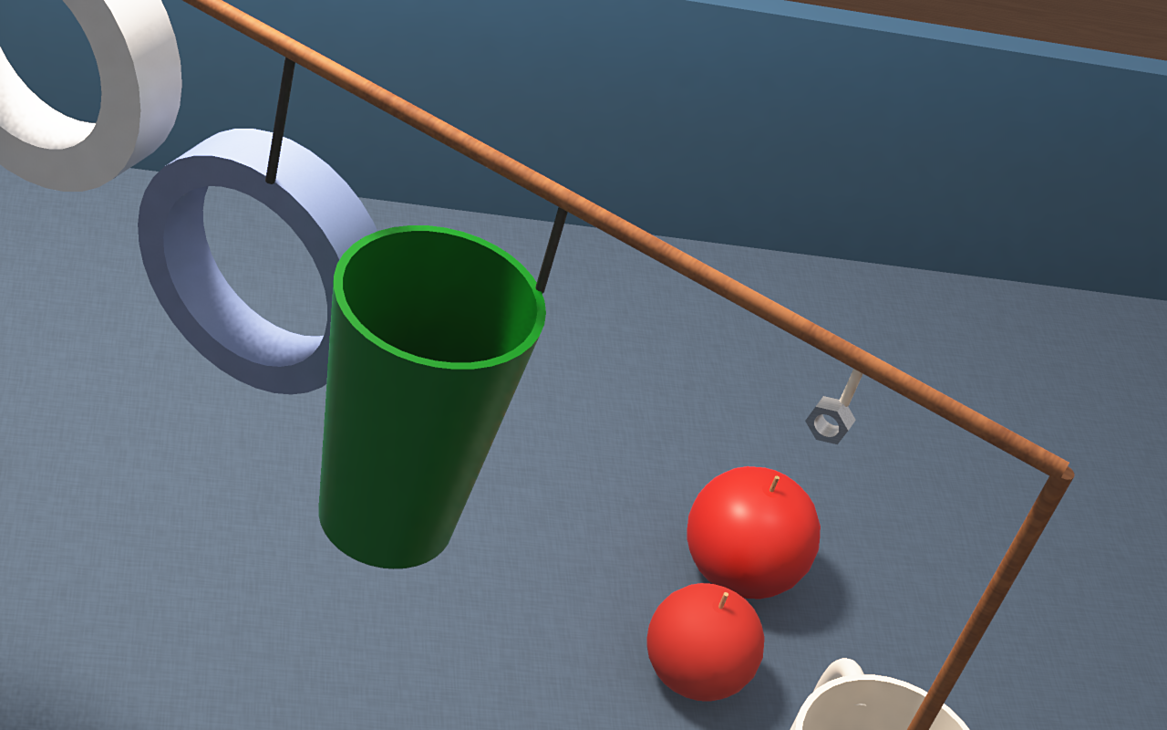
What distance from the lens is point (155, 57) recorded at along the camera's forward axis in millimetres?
720

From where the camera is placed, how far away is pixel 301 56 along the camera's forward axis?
665 mm

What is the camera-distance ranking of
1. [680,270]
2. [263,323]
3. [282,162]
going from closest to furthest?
1. [680,270]
2. [282,162]
3. [263,323]

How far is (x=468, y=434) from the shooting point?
0.661 m

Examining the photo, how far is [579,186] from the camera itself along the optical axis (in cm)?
143.0

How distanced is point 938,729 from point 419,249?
1.256 feet

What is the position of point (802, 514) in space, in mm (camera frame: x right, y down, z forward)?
(117, 80, 1056)

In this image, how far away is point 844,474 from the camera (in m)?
1.181

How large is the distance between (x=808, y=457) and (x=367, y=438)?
56.3cm

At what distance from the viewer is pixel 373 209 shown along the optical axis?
1259 mm

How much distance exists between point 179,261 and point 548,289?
497 millimetres

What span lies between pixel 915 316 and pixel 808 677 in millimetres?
340

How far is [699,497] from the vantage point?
1071mm

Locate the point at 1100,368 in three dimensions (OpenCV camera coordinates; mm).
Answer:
(345, 2, 1318)

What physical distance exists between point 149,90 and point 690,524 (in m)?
0.451

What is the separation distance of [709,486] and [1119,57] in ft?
1.794

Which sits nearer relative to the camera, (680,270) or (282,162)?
(680,270)

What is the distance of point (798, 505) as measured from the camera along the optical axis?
3.467 ft

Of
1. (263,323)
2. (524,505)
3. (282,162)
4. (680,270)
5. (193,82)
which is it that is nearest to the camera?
(680,270)

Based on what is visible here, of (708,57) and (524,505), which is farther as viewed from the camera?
(708,57)

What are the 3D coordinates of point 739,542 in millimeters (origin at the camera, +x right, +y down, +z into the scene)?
(83, 94, 1044)

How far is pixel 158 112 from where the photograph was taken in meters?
0.733
